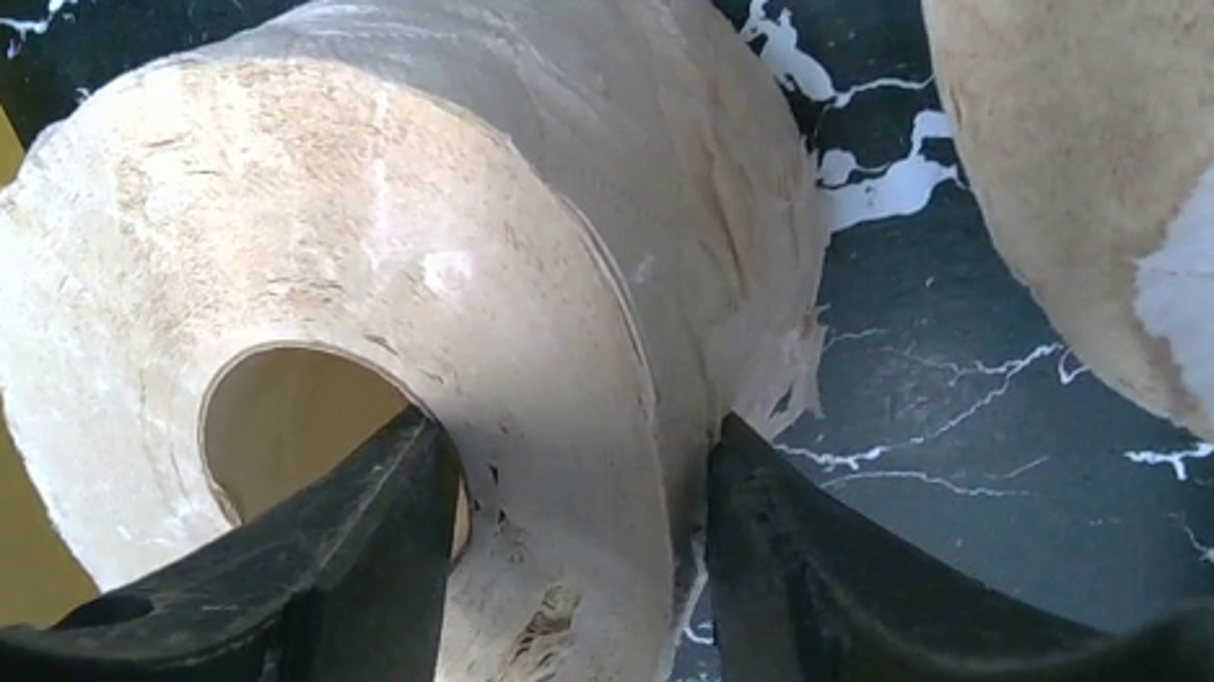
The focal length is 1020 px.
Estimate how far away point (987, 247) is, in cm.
20.2
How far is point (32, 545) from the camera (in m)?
0.342
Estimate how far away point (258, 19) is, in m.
0.235
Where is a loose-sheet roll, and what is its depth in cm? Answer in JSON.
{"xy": [507, 188], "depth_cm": 11.1}
